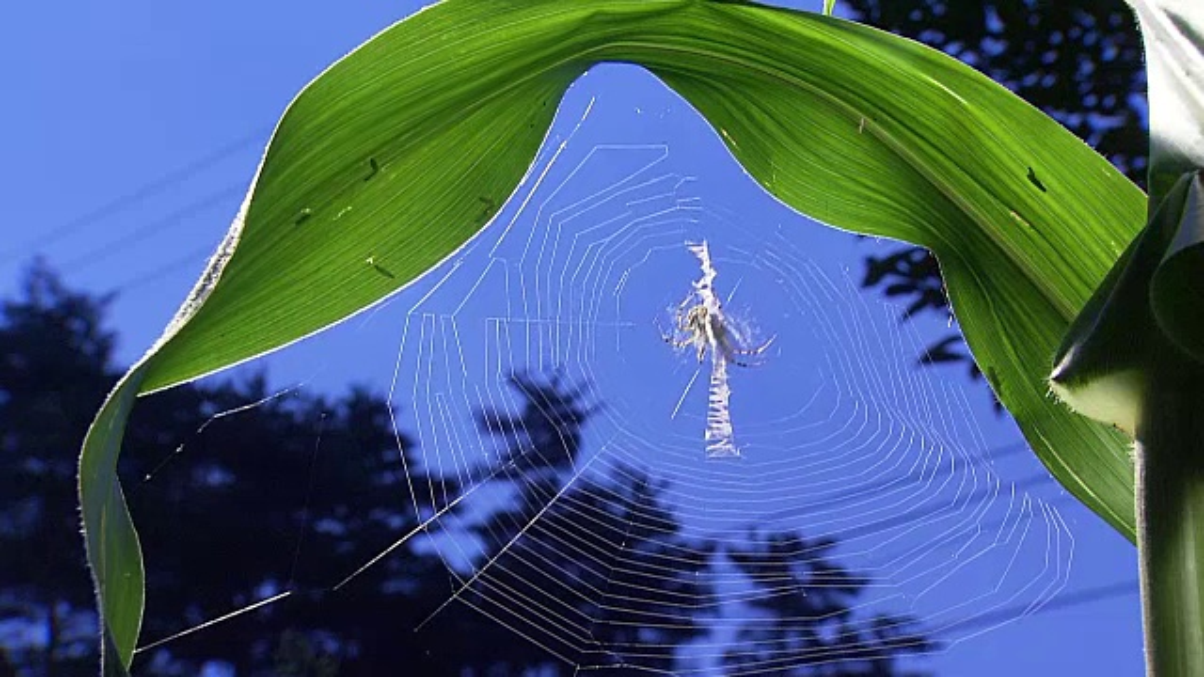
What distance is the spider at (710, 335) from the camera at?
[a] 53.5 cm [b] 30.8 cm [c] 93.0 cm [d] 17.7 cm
a
